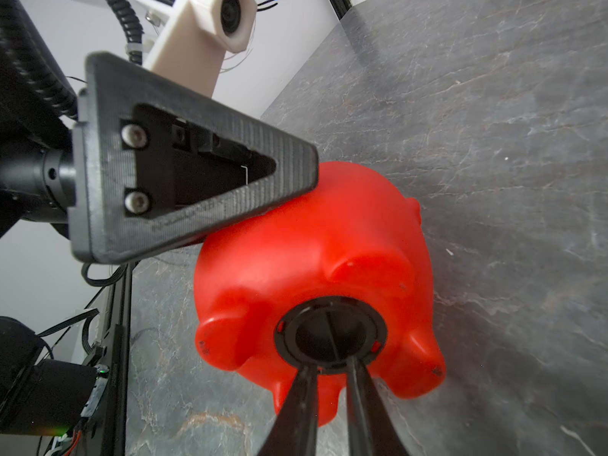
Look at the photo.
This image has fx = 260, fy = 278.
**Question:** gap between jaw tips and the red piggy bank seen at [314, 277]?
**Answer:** 0.04m.

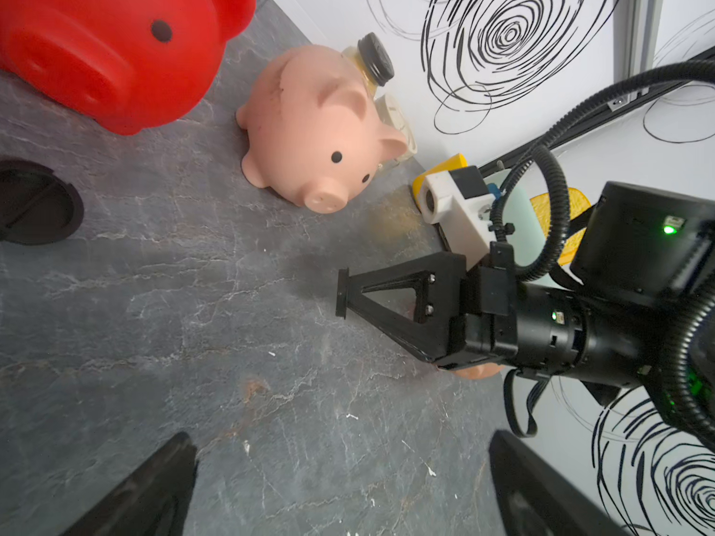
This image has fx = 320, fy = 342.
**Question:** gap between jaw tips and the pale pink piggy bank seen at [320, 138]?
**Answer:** 0.17m.

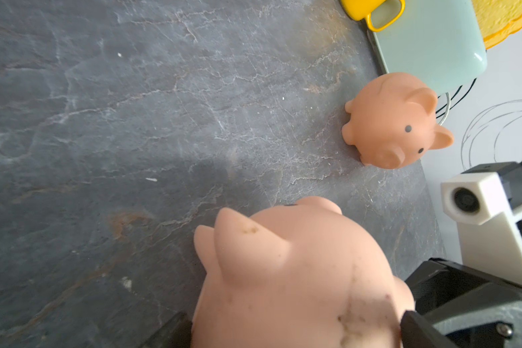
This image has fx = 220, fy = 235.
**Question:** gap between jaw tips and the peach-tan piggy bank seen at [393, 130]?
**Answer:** 0.22m.

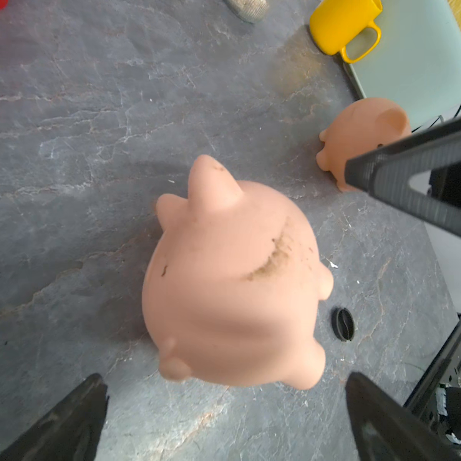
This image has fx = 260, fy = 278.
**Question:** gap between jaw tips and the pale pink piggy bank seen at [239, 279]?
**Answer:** 0.04m.

